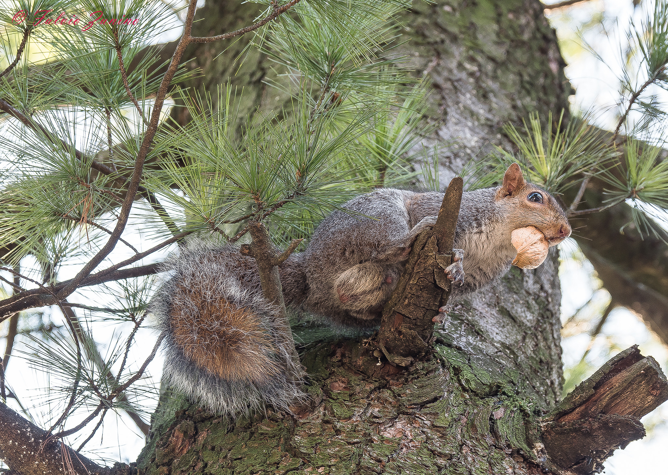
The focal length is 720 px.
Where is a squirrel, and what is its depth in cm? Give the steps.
Position in the image: (326, 284)
Opposite edges: (165, 354), (546, 194)
Size in pixels = sqrt((546 - 165)^2 + (354 - 194)^2) = 413 px
Actual size ≈ 34.6 cm
Distance = focal length * actual size / size in pixels = 720 * 34.6 / 413 = 60.3 cm
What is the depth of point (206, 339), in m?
0.549
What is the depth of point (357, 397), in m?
0.543
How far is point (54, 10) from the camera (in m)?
0.495
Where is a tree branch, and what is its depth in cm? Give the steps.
Position in the image: (421, 287)
Opposite edges: (393, 363), (460, 178)
Size in pixels = sqrt((460 - 393)^2 + (363 - 178)^2) = 197 px
Actual size ≈ 14.6 cm
Distance = focal length * actual size / size in pixels = 720 * 14.6 / 197 = 53.4 cm
